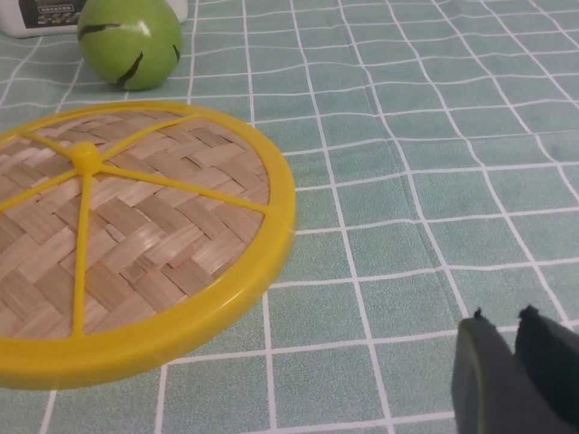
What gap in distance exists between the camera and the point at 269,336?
0.258 meters

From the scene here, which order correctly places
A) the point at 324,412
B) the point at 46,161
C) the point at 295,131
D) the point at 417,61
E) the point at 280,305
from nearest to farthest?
the point at 324,412, the point at 280,305, the point at 46,161, the point at 295,131, the point at 417,61

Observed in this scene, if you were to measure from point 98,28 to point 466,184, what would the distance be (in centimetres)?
27.5

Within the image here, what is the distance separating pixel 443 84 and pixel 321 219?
18.5cm

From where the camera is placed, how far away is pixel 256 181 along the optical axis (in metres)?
0.315

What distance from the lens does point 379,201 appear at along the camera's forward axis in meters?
0.328

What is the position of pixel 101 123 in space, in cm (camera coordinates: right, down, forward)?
(-12.2, -6.0, 35.8)

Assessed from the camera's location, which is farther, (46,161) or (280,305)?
(46,161)

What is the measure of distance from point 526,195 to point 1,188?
0.303 m

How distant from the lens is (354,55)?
0.475 metres

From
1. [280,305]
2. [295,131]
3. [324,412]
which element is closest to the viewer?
[324,412]

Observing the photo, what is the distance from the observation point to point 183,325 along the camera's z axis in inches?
9.64

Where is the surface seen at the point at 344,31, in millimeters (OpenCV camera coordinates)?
(51, -173, 514)

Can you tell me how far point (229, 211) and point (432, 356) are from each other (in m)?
0.125

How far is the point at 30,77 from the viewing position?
0.462 meters

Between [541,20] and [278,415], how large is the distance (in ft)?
1.475

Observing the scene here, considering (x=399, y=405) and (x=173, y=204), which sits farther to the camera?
(x=173, y=204)

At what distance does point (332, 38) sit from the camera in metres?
0.502

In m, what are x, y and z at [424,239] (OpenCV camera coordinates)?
(0.075, 0.013, 0.304)

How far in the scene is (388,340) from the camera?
0.254m

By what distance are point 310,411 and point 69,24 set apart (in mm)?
448

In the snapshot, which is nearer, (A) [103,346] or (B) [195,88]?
(A) [103,346]

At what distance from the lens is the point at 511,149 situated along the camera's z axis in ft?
1.185
